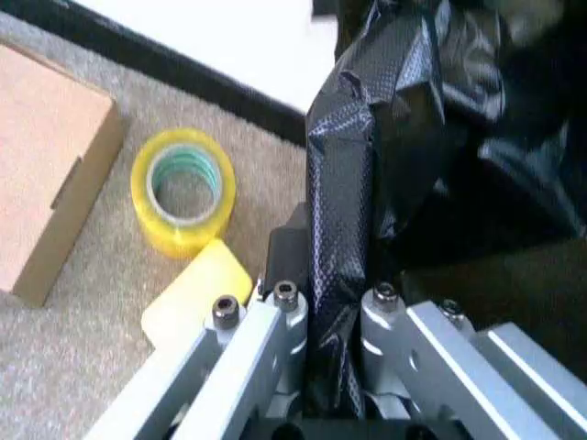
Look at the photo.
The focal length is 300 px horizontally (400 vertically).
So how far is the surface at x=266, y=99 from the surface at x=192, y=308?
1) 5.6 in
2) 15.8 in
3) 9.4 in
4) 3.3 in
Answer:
3)
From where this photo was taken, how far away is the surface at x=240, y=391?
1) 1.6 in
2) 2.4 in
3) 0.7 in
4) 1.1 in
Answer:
2)
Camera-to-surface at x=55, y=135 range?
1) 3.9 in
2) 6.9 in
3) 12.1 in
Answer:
3)
